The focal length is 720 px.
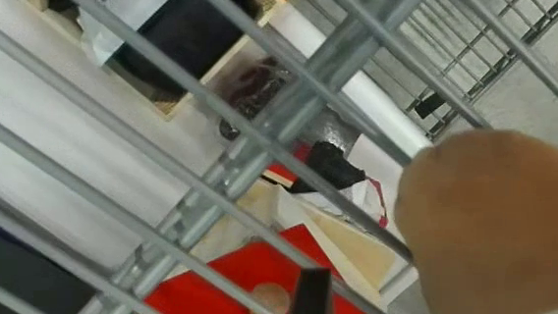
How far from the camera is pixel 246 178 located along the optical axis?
187 mm

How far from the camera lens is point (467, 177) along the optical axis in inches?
6.69

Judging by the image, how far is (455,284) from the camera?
0.542ft

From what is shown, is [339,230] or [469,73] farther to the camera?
[469,73]

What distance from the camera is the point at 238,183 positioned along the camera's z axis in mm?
188

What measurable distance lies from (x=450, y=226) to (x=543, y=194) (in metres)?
0.02

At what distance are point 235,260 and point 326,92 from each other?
29.0 centimetres

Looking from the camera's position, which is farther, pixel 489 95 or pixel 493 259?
pixel 489 95

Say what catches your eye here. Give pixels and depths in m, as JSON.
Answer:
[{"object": "bread plush toy", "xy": [514, 230], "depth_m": 0.158}]

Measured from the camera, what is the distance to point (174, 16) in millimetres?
521

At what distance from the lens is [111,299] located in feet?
0.69

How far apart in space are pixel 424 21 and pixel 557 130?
210mm

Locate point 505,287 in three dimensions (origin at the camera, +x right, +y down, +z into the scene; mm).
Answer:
(51, 30, 156)

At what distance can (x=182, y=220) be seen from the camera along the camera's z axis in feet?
0.67

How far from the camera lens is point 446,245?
6.60 inches

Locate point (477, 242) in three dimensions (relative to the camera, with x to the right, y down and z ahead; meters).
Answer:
(0.046, 0.020, 0.162)

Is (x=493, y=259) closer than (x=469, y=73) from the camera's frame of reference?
Yes

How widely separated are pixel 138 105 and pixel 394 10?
0.41 m
